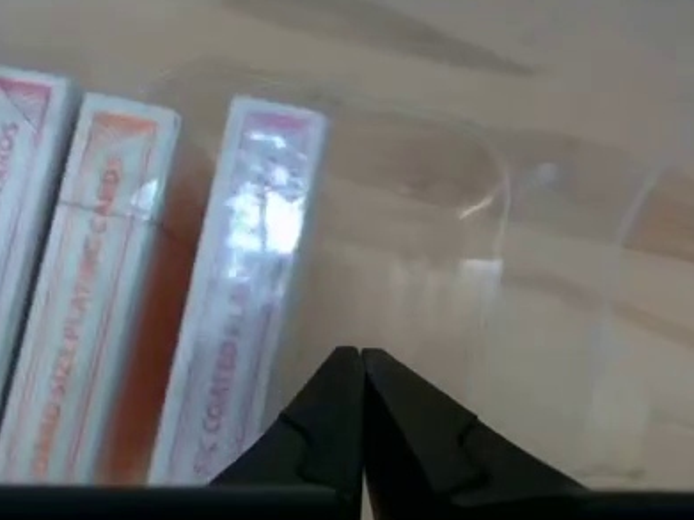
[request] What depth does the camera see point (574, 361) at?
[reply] 18.1 cm from the camera.
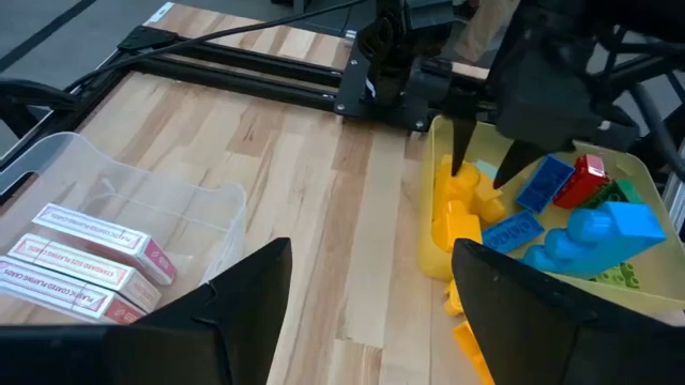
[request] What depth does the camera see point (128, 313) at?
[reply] 26.9 cm from the camera.
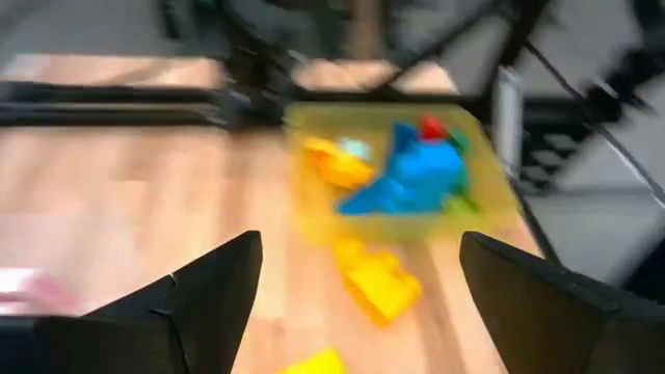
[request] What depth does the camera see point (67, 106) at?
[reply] 50.4 cm from the camera.
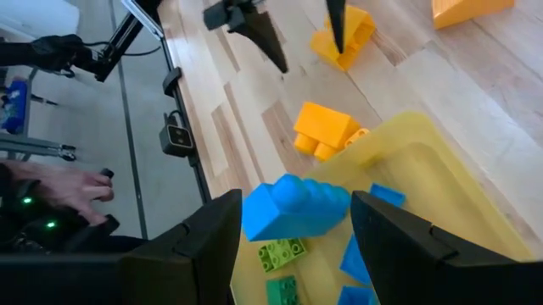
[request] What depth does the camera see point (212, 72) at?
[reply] 50.6 cm from the camera.
